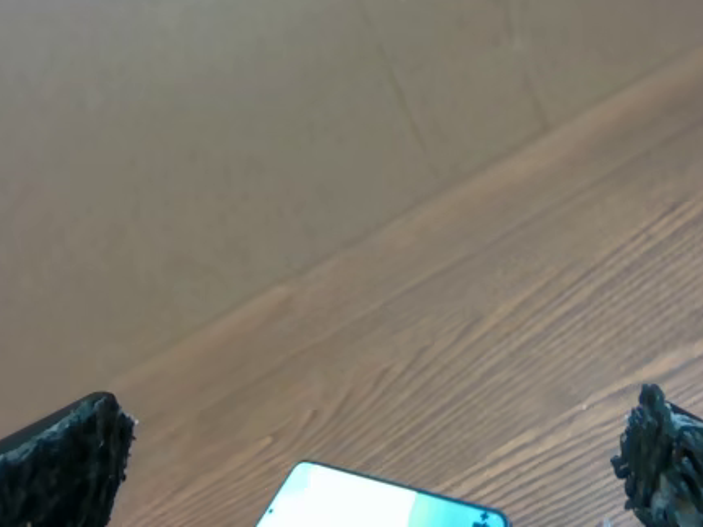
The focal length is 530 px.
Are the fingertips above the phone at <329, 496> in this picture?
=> yes
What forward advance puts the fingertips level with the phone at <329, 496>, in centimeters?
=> 14.5
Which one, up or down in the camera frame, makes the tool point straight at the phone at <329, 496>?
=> down
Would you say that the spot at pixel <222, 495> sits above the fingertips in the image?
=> no
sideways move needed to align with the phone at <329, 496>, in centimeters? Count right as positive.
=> -3.2
